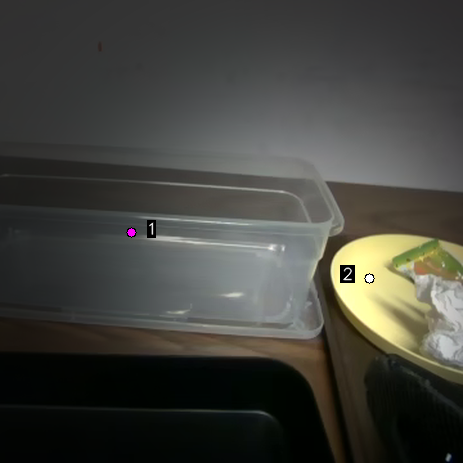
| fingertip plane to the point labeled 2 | 263 mm |
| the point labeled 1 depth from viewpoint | 311 mm |
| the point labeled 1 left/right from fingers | 30 mm to the left |
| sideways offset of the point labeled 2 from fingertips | 185 mm to the right |
